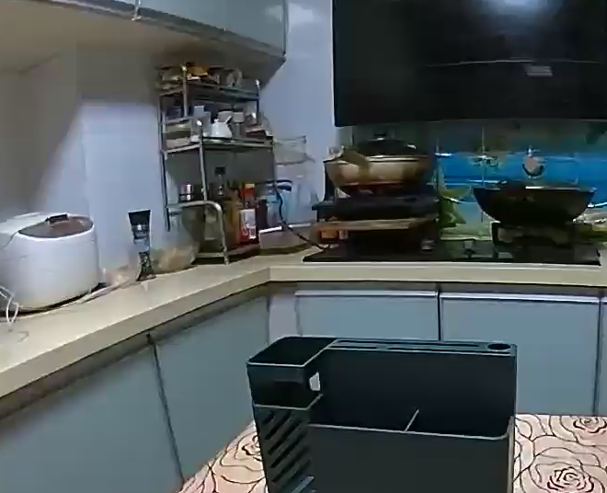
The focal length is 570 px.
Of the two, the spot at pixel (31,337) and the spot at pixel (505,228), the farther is the spot at pixel (505,228).
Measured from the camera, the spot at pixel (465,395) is 0.4 m away.
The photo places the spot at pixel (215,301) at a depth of 1.3 m.
